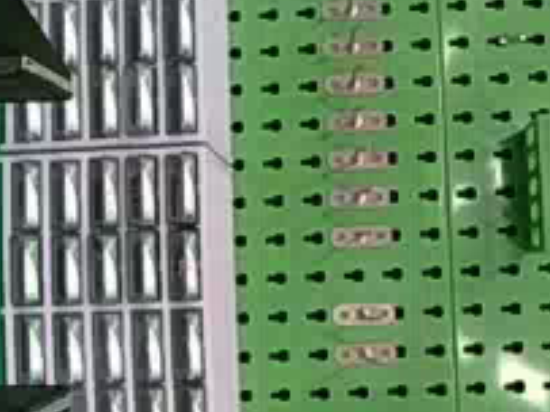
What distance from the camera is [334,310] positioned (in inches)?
29.39

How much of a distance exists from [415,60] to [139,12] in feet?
1.145

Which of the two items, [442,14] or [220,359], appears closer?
[220,359]

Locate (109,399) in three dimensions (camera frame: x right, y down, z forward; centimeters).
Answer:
(-17.2, 20.3, 61.4)

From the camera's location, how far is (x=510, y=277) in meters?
0.723

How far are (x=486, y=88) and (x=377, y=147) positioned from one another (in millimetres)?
162

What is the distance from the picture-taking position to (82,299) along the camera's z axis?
62.2 cm

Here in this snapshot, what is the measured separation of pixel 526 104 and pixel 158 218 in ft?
1.600

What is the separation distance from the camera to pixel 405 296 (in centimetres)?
73.7

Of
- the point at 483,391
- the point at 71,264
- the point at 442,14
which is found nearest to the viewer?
the point at 71,264

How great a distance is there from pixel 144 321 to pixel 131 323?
14mm

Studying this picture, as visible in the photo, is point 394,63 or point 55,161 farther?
point 394,63

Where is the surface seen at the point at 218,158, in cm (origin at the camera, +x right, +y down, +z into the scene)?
(-6.5, -5.4, 69.7)

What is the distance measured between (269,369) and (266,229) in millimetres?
183

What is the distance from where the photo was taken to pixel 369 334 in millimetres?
737

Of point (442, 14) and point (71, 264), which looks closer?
point (71, 264)

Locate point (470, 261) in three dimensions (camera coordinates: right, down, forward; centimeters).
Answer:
(25.1, 7.1, 73.2)

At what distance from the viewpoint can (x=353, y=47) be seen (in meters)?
0.780

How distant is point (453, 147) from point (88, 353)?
0.503 m

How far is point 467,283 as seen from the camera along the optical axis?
72.9 cm

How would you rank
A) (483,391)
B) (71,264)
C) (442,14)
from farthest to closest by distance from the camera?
(442,14) → (483,391) → (71,264)

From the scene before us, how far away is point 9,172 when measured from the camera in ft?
2.121

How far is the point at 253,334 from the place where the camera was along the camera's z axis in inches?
29.79
